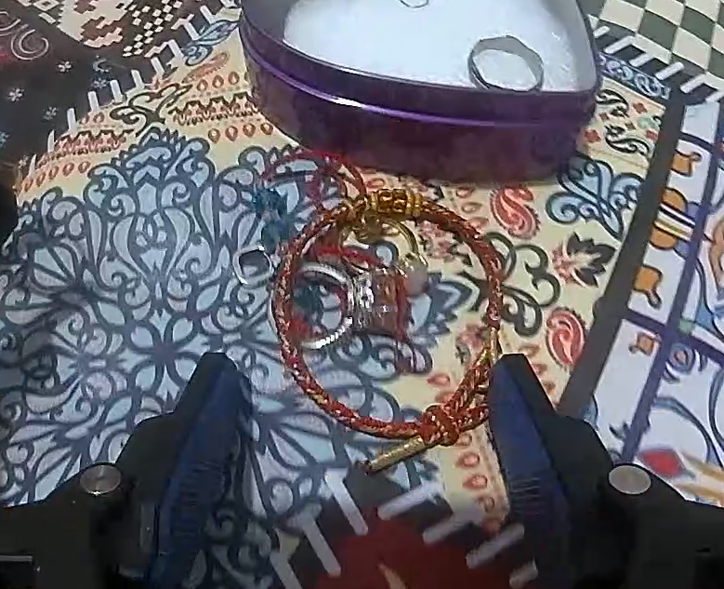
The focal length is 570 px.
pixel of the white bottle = no white bottle visible
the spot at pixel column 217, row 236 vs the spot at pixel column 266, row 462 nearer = spot at pixel column 266, row 462
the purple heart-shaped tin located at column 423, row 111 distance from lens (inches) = 5.2
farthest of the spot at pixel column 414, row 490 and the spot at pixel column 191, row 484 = spot at pixel column 414, row 490
